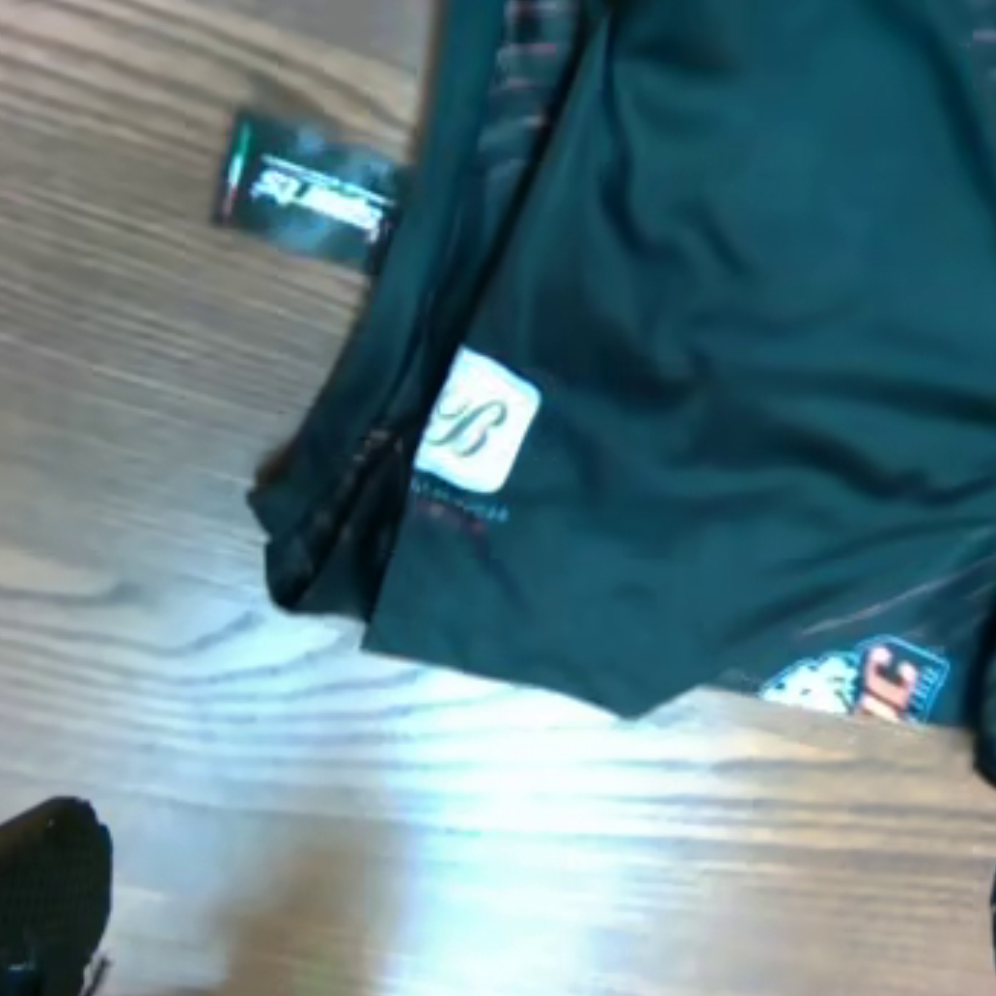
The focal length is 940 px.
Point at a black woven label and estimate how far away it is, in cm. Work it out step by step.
Location: (308, 189)
Endpoints: (225, 163), (393, 219)
Size in pixels = √((393 - 225)² + (219 - 163)²) = 177 px
Real size ≈ 4.4 cm
Depth = focal length · real size / size in pixels = 940 · 4.4 / 177 = 23.4 cm
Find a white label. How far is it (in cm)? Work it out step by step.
Location: (487, 401)
Endpoints: (454, 481), (503, 367)
Size in pixels = √((503 - 454)² + (481 - 367)²) = 124 px
Real size ≈ 3.5 cm
Depth = focal length · real size / size in pixels = 940 · 3.5 / 124 = 26.5 cm
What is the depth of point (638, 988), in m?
0.37
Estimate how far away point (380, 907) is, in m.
0.34
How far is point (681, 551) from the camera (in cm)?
27.9
